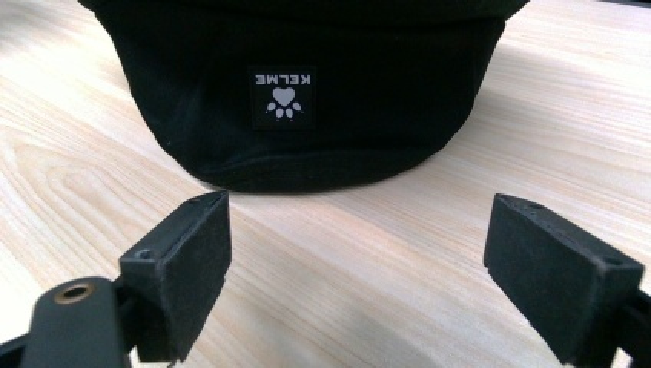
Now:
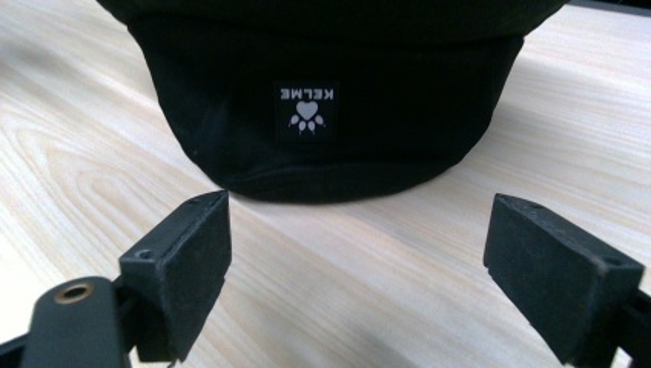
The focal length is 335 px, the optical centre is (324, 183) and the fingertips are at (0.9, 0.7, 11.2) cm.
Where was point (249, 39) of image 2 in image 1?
[219, 21]
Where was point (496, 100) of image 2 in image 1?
[478, 85]
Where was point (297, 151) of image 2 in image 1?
[274, 139]
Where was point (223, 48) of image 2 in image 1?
[191, 31]
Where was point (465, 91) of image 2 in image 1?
[446, 75]
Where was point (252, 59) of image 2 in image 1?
[223, 42]
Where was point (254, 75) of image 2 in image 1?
[226, 60]
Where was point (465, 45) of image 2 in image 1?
[444, 26]
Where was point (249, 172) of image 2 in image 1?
[226, 162]
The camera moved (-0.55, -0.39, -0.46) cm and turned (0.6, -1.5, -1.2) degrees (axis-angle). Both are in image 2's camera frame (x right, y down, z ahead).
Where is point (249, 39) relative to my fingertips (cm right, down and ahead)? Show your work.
Match in image 1: (219, 21)
Lens distortion: small
Without the rotation = (219, 21) rotated by (-0.6, 1.5, 1.2) degrees = (232, 24)
Disparity in x = 232 - 249 = -17 px
Pixels from centre = 232 - 324 = -92 px
Depth = (focal length * move right - pixels from centre * move ahead) / disparity = (335 * (-0.55) - (-92) * (-0.46)) / (-17) = (-184.25 - 42.32) / (-17) = -226.57 / (-17) = 13.3 cm
Right of the camera = (x - centre x) * depth / focal length = (249 - 324) * 13.3 / 335 = -3.0 cm
Down from the camera = (y - centre y) * depth / focal length = (39 - 183) * 13.3 / 335 = -5.7 cm
Offset = (right, down, depth) - fingertips = (-3.0, -5.7, 13.3) - (0.9, 0.7, 11.2) = (-3.9, -6.4, 2.1) cm
Would the fingertips close on that exact spot? no
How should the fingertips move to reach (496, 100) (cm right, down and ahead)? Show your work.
Match in image 1: (478, 85)
Lens distortion: small
Without the rotation = (478, 85) rotated by (-0.6, 1.5, 1.2) degrees = (490, 91)
Disparity in y = 91 - 100 = -9 px, too small to triangulate
Estimated depth ≈ 19.4 cm
Right of the camera = (x - centre x) * depth / focal length = (496 - 324) * 19.4 / 335 = 10.0 cm
Down from the camera = (y - centre y) * depth / focal length = (100 - 183) * 19.4 / 335 = -4.8 cm
Offset = (right, down, depth) - fingertips = (10.0, -4.8, 19.4) - (0.9, 0.7, 11.2) = (9.1, -5.5, 8.2) cm
Would the fingertips close on that exact spot? no
